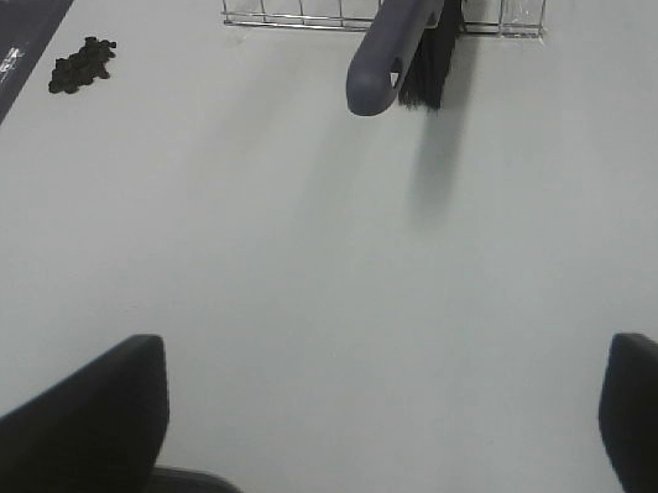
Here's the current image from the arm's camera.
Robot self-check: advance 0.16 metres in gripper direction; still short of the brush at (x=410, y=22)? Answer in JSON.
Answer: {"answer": true}
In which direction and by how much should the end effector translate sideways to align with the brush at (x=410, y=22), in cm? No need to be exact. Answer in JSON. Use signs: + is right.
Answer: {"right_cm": 2}
